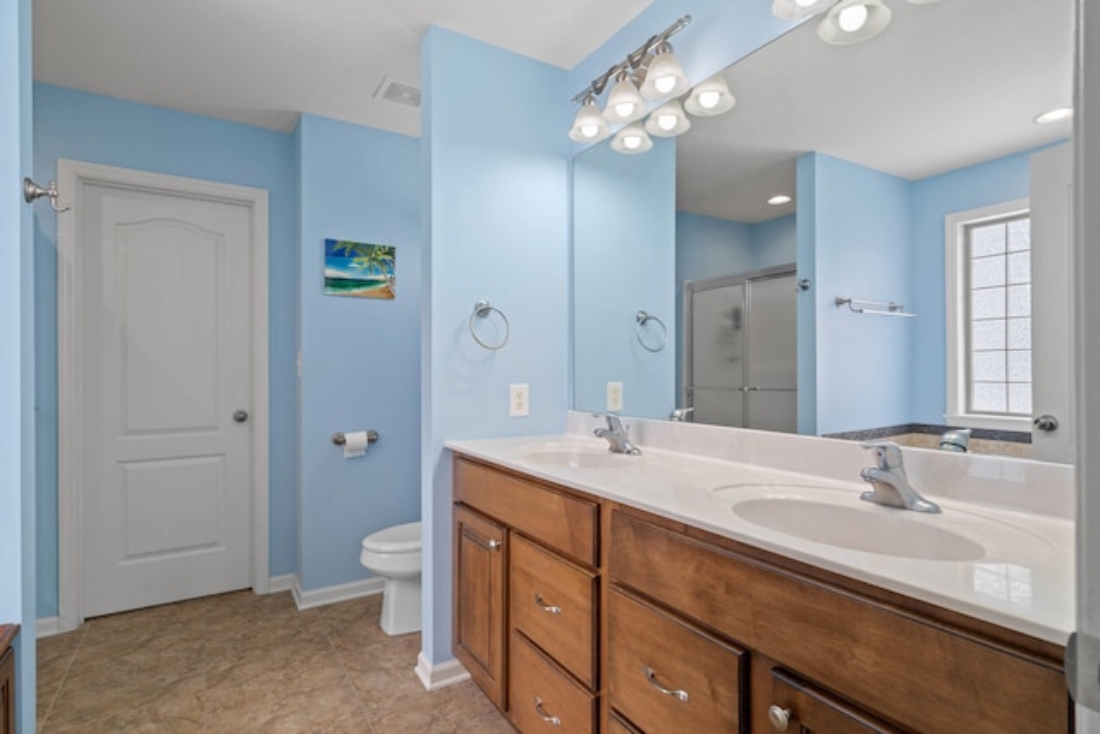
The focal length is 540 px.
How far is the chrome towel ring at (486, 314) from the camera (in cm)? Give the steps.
Edges: (487, 301), (487, 350)
True size ≈ 19.2 cm
Size in the image = 350 - 301 = 49 px
Distance from the camera = focal length * true size / size in the image = 540 * 19.2 / 49 = 211.6 cm
